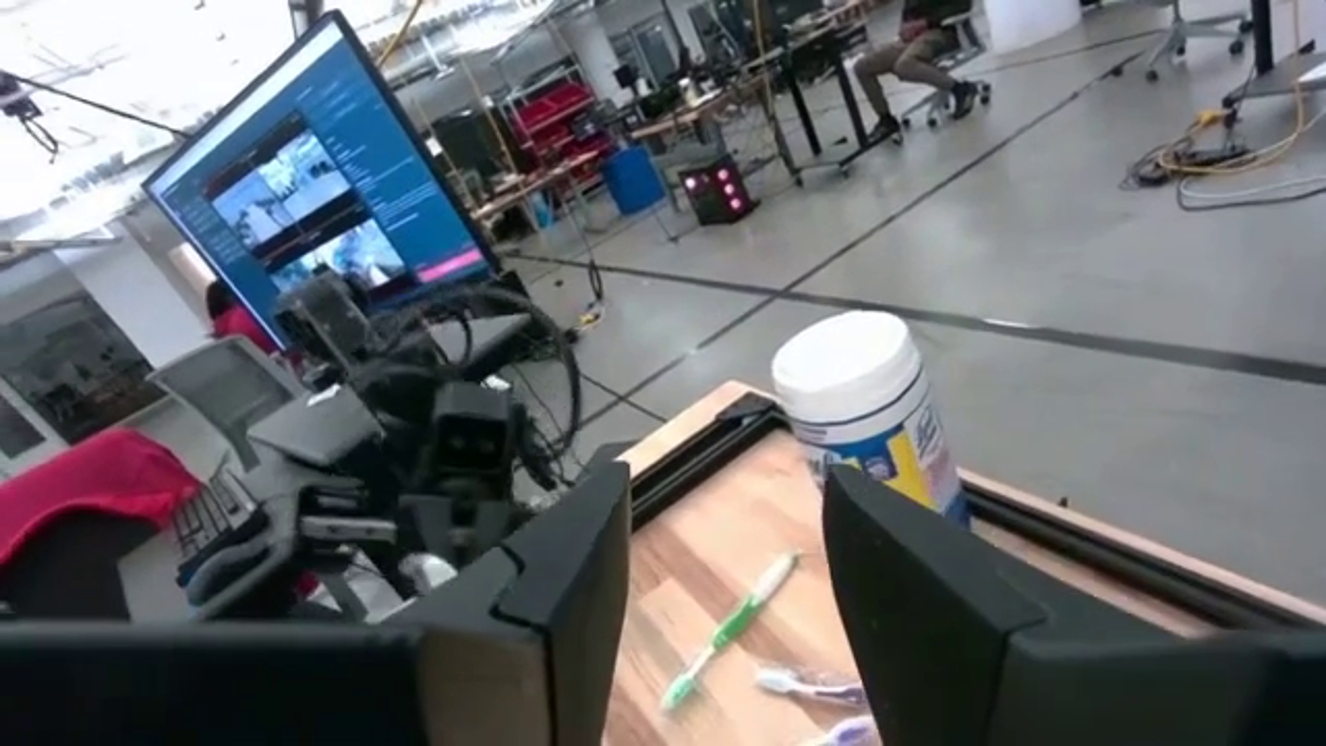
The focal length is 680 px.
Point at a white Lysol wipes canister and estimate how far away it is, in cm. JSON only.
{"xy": [850, 371], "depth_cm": 47.1}
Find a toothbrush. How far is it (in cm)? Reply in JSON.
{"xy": [775, 680], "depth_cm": 52.7}
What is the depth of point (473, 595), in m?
0.065
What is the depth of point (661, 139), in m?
6.296
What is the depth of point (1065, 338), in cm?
224.1
